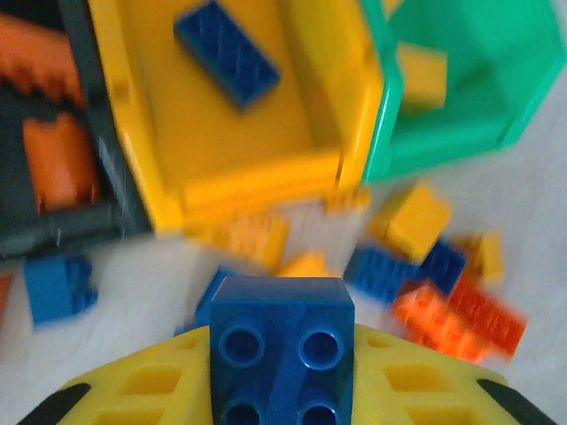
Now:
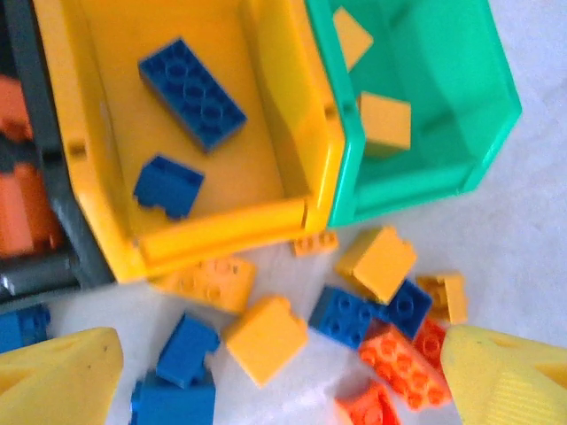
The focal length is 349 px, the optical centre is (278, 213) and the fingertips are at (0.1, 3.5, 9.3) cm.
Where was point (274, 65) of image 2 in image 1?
[308, 20]
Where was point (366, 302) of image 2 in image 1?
[399, 263]
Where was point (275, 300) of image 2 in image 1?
[309, 255]
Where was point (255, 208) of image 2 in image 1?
[291, 160]
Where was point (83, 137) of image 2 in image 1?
[127, 83]
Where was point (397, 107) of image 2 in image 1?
[435, 56]
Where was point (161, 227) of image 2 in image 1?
[198, 176]
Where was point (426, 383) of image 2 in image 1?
[461, 340]
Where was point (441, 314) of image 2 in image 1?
[476, 274]
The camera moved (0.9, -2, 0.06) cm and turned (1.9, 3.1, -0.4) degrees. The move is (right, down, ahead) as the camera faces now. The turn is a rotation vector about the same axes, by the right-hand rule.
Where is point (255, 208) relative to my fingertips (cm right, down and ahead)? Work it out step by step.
Same point in image 1: (291, 160)
Lens distortion: small
Without the rotation = (291, 160) rotated by (-1.9, -3.1, 0.4) degrees = (272, 172)
Shift in y = 172 - 208 = -36 px
Pixels from centre = 172 - 213 = -41 px
Depth = (focal length * move down - pixels from centre * move ahead) / shift = (349 * (-2) - (-41) * 0.06) / (-36) = (-698 - (-2.46)) / (-36) = -695.54 / (-36) = 19.3 cm
Right of the camera = (x - centre x) * depth / focal length = (255 - 278) * 19.3 / 349 = -1.3 cm
Down from the camera = (y - centre y) * depth / focal length = (208 - 213) * 19.3 / 349 = -0.3 cm
Offset = (right, down, depth) - fingertips = (-1.3, -0.3, 19.3) - (0.1, 3.5, 9.3) = (-1.4, -3.8, 10.0) cm
Between the fingers? no
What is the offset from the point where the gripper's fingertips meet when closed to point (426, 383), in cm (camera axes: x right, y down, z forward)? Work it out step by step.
Same point in image 1: (461, 340)
Lens distortion: small
Without the rotation = (461, 340) rotated by (-1.9, -3.1, 0.4) degrees = (439, 351)
Shift in y = 351 - 383 = -32 px
Pixels from centre = 351 - 213 = 138 px
Depth = (focal length * move down - pixels from centre * move ahead) / shift = (349 * (-2) - 138 * 0.06) / (-32) = (-698 - 8.28) / (-32) = -706.28 / (-32) = 22.1 cm
Right of the camera: about 9.5 cm
Down from the camera: about 10.9 cm
Offset = (right, down, depth) - fingertips = (9.5, 10.9, 22.1) - (0.1, 3.5, 9.3) = (9.4, 7.4, 12.8) cm
Between the fingers? no
